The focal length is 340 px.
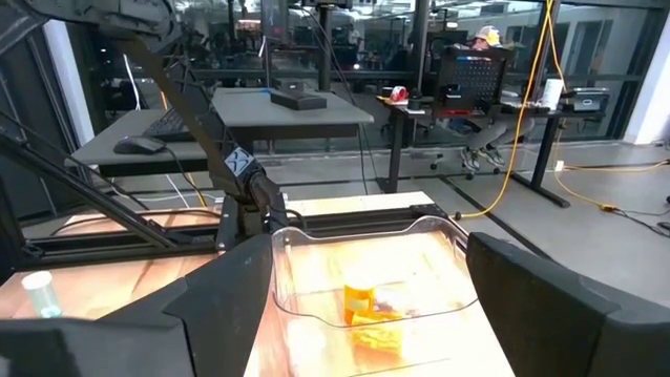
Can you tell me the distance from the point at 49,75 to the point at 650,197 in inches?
188.53

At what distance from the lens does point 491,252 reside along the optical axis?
0.090m

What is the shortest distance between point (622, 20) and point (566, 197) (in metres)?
2.598

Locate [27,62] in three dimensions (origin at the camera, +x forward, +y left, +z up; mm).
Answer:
(2265, 2023, 829)

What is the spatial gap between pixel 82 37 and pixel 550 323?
3.732 meters

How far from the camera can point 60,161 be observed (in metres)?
0.486

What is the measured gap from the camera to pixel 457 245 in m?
0.592

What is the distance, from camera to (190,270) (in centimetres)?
52.5

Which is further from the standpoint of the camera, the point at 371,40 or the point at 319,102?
the point at 371,40

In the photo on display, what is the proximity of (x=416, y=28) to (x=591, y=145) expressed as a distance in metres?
2.721

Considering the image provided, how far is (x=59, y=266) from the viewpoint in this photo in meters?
0.517

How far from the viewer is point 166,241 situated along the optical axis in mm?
544

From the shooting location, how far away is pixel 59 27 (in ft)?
8.441

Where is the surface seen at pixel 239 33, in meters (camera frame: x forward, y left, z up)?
(3.172, 0.884, 1.448)

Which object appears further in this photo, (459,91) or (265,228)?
(459,91)

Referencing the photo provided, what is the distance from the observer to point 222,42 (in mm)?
3175

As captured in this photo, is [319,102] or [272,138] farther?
[319,102]
